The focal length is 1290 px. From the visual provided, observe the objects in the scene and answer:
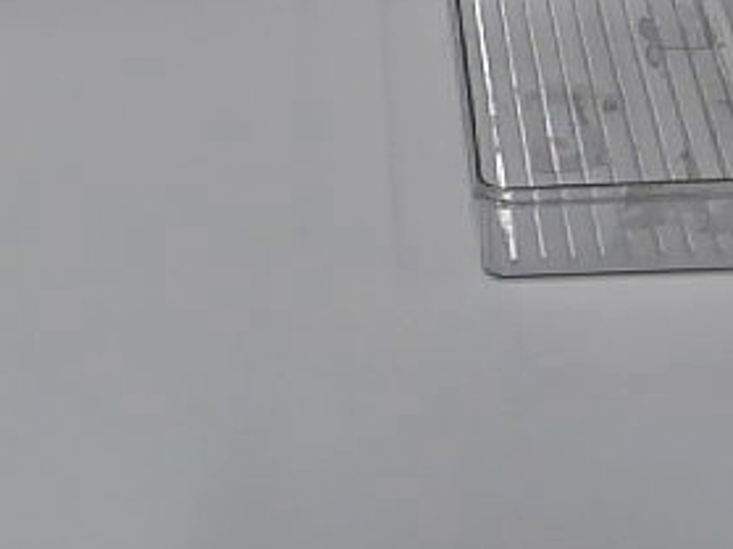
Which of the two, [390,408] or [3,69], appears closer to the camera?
[390,408]

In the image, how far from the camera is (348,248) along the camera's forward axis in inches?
19.43

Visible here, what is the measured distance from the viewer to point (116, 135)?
1.766ft

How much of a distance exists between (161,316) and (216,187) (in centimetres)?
6.9

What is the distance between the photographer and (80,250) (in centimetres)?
49.4

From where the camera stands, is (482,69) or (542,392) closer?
(542,392)

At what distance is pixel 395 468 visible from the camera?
425 millimetres

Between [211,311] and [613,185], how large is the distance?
15.0cm

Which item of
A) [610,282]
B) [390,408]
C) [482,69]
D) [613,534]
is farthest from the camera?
[482,69]

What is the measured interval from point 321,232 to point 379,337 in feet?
0.187

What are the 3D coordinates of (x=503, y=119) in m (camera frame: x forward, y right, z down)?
(0.542, 0.057, -0.064)

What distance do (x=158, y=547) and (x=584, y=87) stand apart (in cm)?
27.3

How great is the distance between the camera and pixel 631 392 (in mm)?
447

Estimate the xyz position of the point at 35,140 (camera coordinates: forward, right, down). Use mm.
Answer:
(536, -137, -56)

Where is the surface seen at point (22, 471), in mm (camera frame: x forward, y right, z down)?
(426, -114, 65)

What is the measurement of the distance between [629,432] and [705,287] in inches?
2.92

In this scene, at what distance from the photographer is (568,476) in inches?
16.64

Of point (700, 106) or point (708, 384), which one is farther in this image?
point (700, 106)

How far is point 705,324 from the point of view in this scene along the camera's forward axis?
0.466 m

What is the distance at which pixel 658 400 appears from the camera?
17.48 inches

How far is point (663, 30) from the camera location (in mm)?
580

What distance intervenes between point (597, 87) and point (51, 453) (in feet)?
0.905

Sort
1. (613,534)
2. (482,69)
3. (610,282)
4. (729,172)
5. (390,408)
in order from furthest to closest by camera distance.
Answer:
(482,69) → (729,172) → (610,282) → (390,408) → (613,534)
